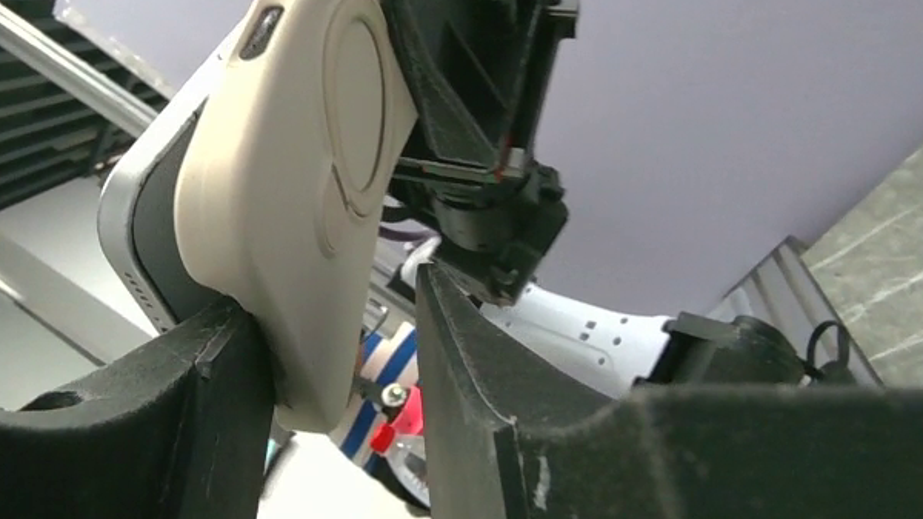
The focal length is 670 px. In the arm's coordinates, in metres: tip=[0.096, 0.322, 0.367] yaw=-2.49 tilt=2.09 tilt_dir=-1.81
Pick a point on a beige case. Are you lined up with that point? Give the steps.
Beige case: pixel (309, 114)
Where the gripper would land if lowered vertically: (347, 273)
Error right in the image ≈ 0.022 m, after correcting for the viewing angle (in raw pixels, the point is left of the landing spot)
Error up in the image ≈ -0.019 m, after correcting for the viewing angle (in raw pixels, the point is above the landing spot)
Image right, in the arm's axes = (cos(yaw), sin(yaw)) = (cos(-2.49), sin(-2.49)) = (-0.795, -0.606)
Image up, in the arm's axes = (-sin(yaw), cos(yaw)) = (0.606, -0.795)
Move = error right × image right + error up × image up = 0.022 × (-0.795, -0.606) + (-0.019) × (0.606, -0.795) = (-0.029, 0.002) m
Goal = tip + move = (0.096, 0.322) + (-0.029, 0.002) = (0.067, 0.324) m
Length of the move = √((-0.029)² + 0.002²) = 0.029 m
Lined up (within 0.02 m)? 0.029 ≥ 0.02, so no
